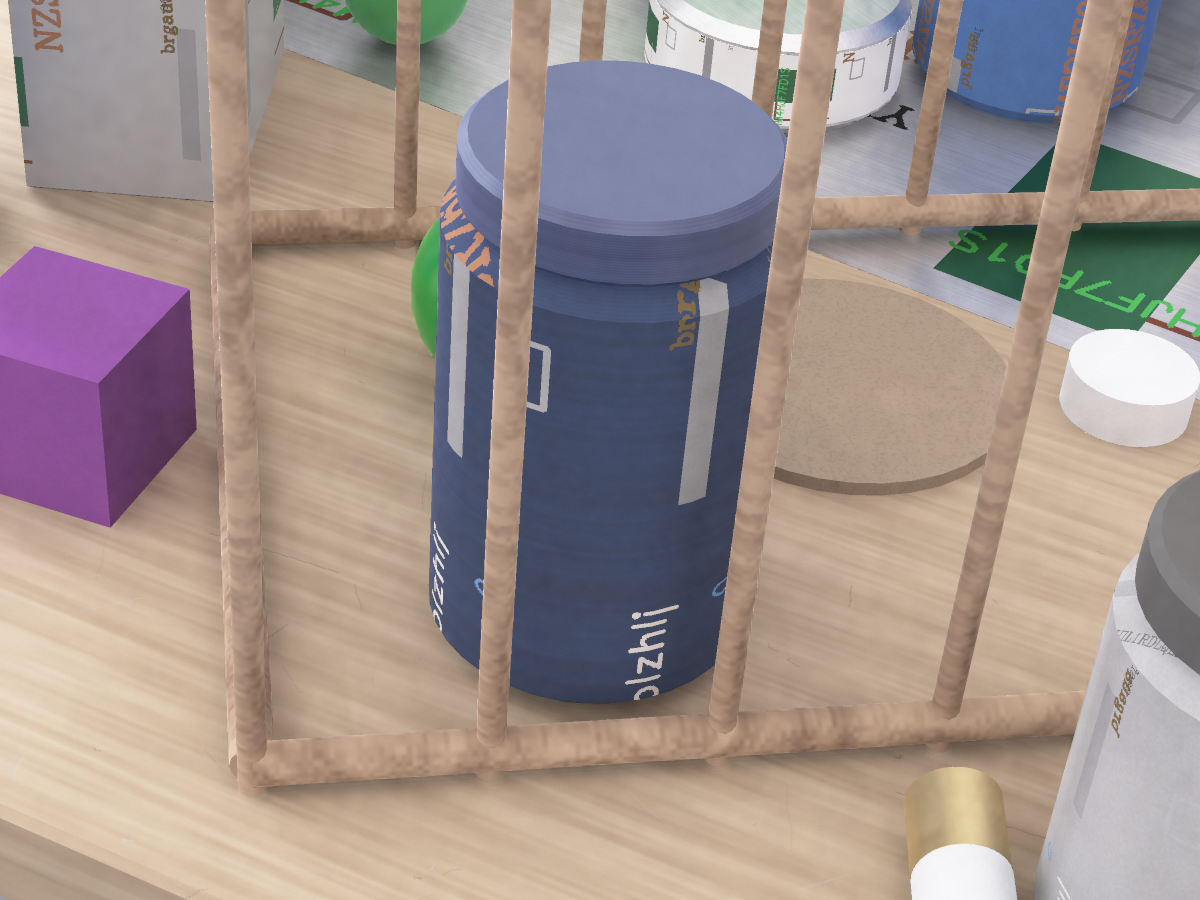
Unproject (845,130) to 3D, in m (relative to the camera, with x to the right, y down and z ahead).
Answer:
(0.079, -0.103, 0.723)

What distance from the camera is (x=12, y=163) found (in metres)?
0.673

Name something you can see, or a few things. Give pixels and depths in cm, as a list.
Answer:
- battery (958, 837): 45.6 cm
- coaster (884, 393): 60.4 cm

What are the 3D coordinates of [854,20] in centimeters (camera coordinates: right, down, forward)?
(8.0, -13.5, 70.8)

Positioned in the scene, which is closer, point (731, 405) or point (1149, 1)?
point (731, 405)

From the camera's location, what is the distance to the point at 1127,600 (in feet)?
1.363

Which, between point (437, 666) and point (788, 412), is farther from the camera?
point (788, 412)

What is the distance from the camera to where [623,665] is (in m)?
0.494

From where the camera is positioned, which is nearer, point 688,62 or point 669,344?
point 669,344

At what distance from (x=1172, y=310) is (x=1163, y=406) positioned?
71 millimetres

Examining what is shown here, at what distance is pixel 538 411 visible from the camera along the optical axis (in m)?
0.454

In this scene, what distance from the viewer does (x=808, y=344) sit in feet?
2.032

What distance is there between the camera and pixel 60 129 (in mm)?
650

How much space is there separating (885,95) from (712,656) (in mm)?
279

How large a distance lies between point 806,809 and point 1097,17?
18.5cm

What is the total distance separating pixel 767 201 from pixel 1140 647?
11.2 centimetres

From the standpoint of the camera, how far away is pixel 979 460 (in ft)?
1.921

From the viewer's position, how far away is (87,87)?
0.641 metres
